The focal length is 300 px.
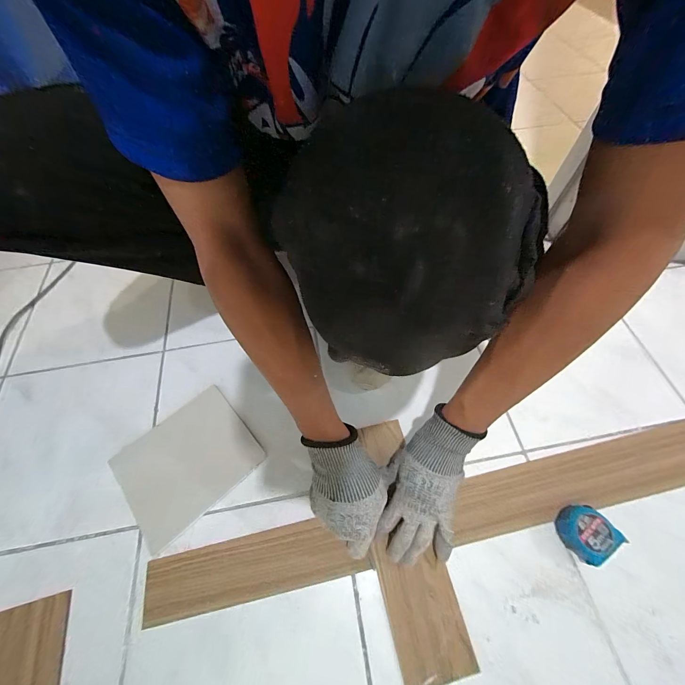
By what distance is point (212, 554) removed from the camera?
42.8 centimetres

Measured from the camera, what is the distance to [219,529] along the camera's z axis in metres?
0.45

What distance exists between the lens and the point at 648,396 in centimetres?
52.1

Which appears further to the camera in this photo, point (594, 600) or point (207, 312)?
point (207, 312)

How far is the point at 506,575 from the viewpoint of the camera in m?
0.41

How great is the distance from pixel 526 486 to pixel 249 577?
1.391 feet

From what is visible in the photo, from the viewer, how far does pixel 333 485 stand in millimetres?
358

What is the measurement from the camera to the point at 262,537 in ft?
1.43

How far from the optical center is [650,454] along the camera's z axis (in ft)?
1.58

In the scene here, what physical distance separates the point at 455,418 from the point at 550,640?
0.30 meters

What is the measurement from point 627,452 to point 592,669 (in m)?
0.29

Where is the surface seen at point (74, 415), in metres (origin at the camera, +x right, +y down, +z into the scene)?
(-0.478, 0.131, 0.542)

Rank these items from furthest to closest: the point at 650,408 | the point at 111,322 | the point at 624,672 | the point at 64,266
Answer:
1. the point at 64,266
2. the point at 111,322
3. the point at 650,408
4. the point at 624,672

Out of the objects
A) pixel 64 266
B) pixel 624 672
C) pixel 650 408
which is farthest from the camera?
pixel 64 266

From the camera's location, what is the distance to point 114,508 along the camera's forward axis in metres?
0.47

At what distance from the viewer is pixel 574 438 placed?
49.4 centimetres

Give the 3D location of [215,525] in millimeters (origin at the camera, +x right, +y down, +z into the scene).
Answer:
(-188, 269, 448)

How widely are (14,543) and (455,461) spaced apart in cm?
64.5

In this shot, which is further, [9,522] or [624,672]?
[9,522]

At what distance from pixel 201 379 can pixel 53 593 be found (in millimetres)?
340

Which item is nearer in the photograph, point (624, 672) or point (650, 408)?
point (624, 672)

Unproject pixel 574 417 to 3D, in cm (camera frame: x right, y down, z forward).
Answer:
(38.6, 12.5, 50.6)

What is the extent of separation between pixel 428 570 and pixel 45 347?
793 millimetres
